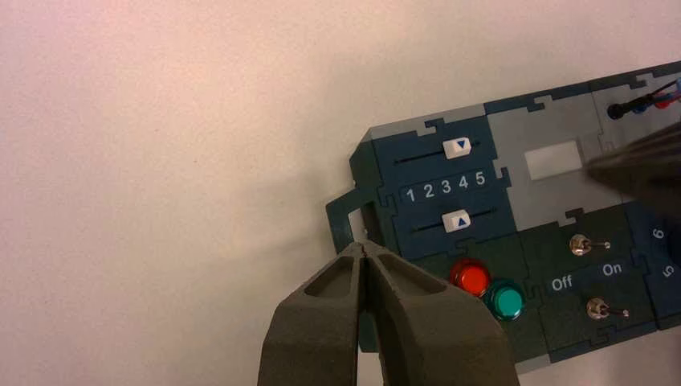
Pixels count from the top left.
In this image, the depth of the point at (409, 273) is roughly 10.2 centimetres.
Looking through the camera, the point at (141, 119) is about 34.5 centimetres away.
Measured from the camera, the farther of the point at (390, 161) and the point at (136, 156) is the point at (136, 156).
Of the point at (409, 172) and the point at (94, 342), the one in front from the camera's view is the point at (409, 172).
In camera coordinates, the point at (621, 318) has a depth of 28.8 centimetres.
